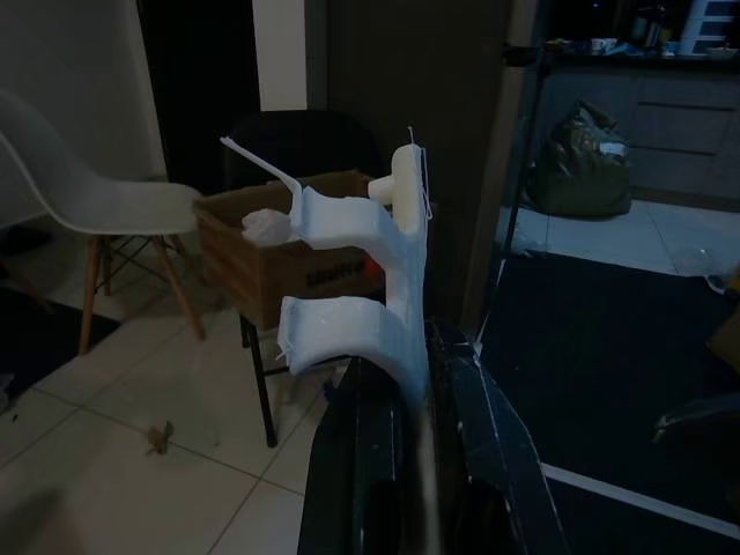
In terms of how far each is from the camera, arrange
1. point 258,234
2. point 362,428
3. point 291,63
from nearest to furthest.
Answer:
point 362,428, point 258,234, point 291,63

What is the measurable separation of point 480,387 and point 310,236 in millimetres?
38

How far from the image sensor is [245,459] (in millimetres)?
1007

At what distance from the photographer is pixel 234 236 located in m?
0.85

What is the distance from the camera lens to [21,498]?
919 mm

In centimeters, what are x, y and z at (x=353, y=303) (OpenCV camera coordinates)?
(-0.3, 0.5, 7.3)

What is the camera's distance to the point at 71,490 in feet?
3.07

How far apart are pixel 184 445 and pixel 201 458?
0.190ft

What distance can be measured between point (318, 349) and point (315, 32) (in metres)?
1.19

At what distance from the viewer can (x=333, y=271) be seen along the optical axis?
0.89 m

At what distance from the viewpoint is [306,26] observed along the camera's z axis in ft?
3.51

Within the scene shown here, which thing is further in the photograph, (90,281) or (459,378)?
(90,281)

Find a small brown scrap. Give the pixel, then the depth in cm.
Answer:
[157,437], 105.4 cm

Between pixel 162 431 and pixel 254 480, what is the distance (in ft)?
0.89

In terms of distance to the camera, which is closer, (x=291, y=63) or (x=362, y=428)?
(x=362, y=428)

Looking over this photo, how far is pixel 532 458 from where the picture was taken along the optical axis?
0.07 meters

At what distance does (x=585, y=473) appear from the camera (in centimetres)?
99.7

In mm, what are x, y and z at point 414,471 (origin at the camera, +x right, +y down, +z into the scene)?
(6, 31, 72)
